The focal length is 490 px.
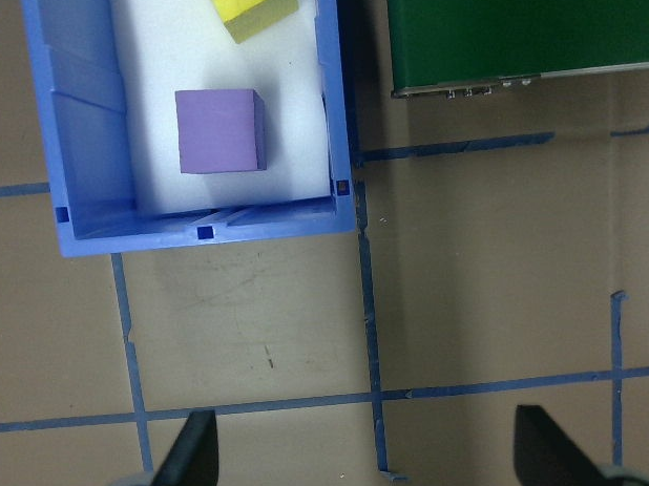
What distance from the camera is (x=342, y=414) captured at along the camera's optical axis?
49.1cm

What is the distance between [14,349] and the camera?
1.608ft

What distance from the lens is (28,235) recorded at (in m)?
0.473

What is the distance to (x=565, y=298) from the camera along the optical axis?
1.541 feet

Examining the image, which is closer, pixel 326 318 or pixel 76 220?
pixel 76 220

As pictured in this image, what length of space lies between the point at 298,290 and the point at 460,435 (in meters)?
0.221

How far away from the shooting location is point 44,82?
31.8 centimetres

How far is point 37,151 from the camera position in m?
0.461

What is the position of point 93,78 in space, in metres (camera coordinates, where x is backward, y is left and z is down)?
(-0.371, 0.176, -0.126)

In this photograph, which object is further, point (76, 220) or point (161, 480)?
point (76, 220)

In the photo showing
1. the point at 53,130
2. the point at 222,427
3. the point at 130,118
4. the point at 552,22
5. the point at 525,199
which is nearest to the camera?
the point at 53,130

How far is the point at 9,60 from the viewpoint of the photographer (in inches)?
17.73

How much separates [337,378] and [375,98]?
0.274 metres

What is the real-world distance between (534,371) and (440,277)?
0.440 ft

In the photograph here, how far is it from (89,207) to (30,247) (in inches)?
6.67

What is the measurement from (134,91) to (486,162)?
321mm

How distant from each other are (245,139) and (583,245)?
1.086 ft

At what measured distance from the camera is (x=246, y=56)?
1.361ft

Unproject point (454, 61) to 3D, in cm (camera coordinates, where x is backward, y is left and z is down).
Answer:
(-37.5, -10.0, -14.0)

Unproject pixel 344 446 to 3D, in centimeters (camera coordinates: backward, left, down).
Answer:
(-49.6, -2.1, 20.9)

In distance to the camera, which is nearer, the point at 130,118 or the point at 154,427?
the point at 130,118

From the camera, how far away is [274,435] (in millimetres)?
496

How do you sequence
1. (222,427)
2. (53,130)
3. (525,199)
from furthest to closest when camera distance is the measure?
(222,427), (525,199), (53,130)
